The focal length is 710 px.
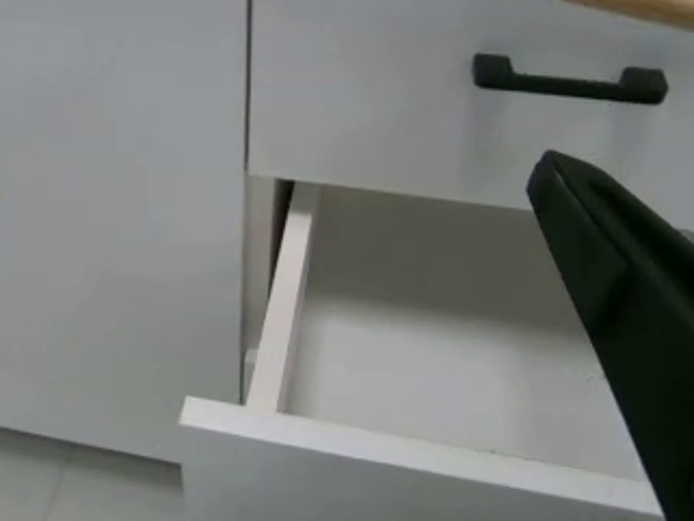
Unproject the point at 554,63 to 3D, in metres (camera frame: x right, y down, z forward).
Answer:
(0.119, -0.117, 0.439)

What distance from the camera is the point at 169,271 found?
582 millimetres

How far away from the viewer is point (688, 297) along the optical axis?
0.345 feet

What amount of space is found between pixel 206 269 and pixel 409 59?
24.4 cm

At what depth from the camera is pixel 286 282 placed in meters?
0.49

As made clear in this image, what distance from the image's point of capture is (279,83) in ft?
1.49

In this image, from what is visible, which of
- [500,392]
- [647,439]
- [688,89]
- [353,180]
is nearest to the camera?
[647,439]

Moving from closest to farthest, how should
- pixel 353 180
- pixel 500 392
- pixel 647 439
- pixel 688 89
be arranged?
1. pixel 647 439
2. pixel 688 89
3. pixel 353 180
4. pixel 500 392

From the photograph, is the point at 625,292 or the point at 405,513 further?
the point at 405,513

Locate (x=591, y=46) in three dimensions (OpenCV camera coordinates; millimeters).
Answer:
(137, -124, 432)

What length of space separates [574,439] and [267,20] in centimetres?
40.3

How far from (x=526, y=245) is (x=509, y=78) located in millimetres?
342

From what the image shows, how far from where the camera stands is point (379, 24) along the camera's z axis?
42.5 centimetres

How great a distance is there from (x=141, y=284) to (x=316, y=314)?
0.531 ft

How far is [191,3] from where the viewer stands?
0.42 metres

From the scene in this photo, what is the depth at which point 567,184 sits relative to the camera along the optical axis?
0.13m

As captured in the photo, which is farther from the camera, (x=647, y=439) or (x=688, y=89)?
(x=688, y=89)

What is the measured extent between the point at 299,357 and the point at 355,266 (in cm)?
12.3

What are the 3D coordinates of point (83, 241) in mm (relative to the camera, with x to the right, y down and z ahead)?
(-222, -16, 564)

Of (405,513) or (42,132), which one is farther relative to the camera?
(42,132)

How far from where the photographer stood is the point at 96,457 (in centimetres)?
84.7

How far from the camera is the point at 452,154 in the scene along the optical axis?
1.599 ft

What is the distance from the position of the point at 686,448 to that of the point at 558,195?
4.8 cm
